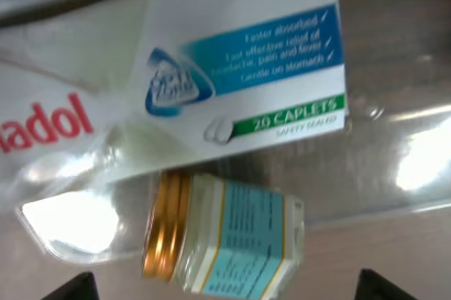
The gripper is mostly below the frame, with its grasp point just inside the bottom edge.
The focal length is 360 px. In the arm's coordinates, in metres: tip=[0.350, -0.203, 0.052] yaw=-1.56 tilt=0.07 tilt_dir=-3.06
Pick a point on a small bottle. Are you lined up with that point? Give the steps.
Small bottle: pixel (224, 232)
Spot straight below the gripper: (227, 239)
Offset right in the picture ≈ -0.001 m
Offset up in the picture ≈ 0.001 m
Picture right, in the arm's axes = (cos(yaw), sin(yaw)) = (cos(-1.56), sin(-1.56)) = (0.011, -1.000)
Picture up, in the arm's axes = (-sin(yaw), cos(yaw)) = (1.000, 0.011)
Move = offset right × picture right + offset up × picture up = -0.001 × (0.011, -1.000) + 0.001 × (1.000, 0.011) = (0.001, 0.001) m
Goal = tip + move = (0.350, -0.203) + (0.001, 0.001) = (0.351, -0.202) m
Length of the move = √(0.001² + 0.001²) = 0.001 m
Lined up (within 0.02 m)? 0.001 < 0.02, so yes
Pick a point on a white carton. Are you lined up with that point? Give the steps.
White carton: pixel (180, 75)
Spot straight below the gripper: (227, 239)
Offset right in the picture ≈ -0.011 m
Offset up in the picture ≈ 0.051 m
Picture right, in the arm's axes = (cos(yaw), sin(yaw)) = (cos(-1.56), sin(-1.56)) = (0.011, -1.000)
Picture up, in the arm's axes = (-sin(yaw), cos(yaw)) = (1.000, 0.011)
Move = offset right × picture right + offset up × picture up = -0.011 × (0.011, -1.000) + 0.051 × (1.000, 0.011) = (0.051, 0.012) m
Goal = tip + move = (0.350, -0.203) + (0.051, 0.012) = (0.401, -0.191) m
Length of the move = √(0.051² + 0.012²) = 0.052 m
Lined up (within 0.02 m)? 0.052 ≥ 0.02, so no
